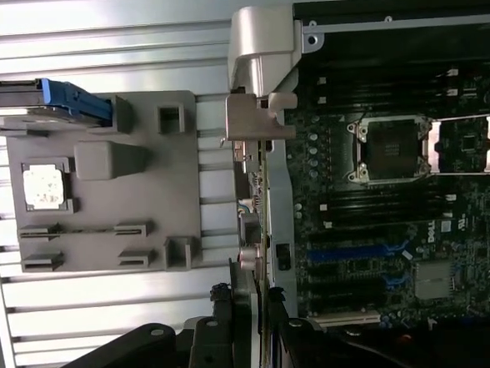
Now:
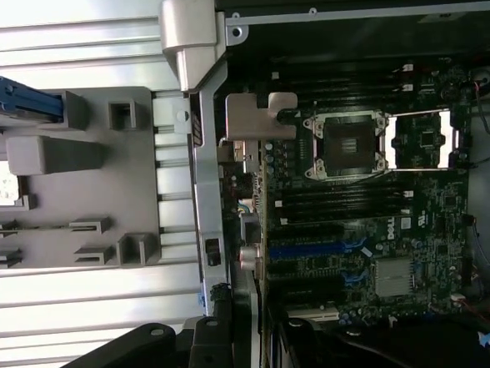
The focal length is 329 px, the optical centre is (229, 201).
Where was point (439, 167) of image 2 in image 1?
[486, 171]
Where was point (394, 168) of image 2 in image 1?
[437, 172]
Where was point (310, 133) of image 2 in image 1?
[353, 138]
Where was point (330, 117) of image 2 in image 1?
[373, 121]
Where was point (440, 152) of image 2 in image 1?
[486, 156]
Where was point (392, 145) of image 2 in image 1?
[435, 149]
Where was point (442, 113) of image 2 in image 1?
[489, 117]
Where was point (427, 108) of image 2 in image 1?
[470, 112]
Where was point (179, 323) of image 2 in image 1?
hidden
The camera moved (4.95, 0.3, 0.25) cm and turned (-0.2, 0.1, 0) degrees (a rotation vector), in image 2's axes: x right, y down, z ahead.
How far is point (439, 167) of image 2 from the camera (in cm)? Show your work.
Same point in image 1: (486, 171)
Lens distortion: small
Without the rotation = (486, 171) rotated by (0.2, -0.1, 0) degrees = (485, 170)
Shift in x = 485 − 439 = 46 px
Pixels from centre = 485 − 229 = 256 px
Depth = (focal length × move right − pixels from centre × move ahead) / shift = (329 × 4.95 − 256 × 0.25) / 46 = (1628.55 − 64) / 46 = 1564.55 / 46 = 34.0 cm
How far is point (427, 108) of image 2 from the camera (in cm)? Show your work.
Same point in image 1: (470, 112)
Lens distortion: small
Without the rotation = (470, 112) rotated by (0.2, -0.1, 0) degrees = (469, 111)
Shift in x = 469 − 427 = 42 px
Pixels from centre = 469 − 229 = 240 px
Depth = (focal length × move right − pixels from centre × move ahead) / shift = (329 × 4.95 − 240 × 0.25) / 42 = (1628.55 − 60) / 42 = 1568.55 / 42 = 37.3 cm
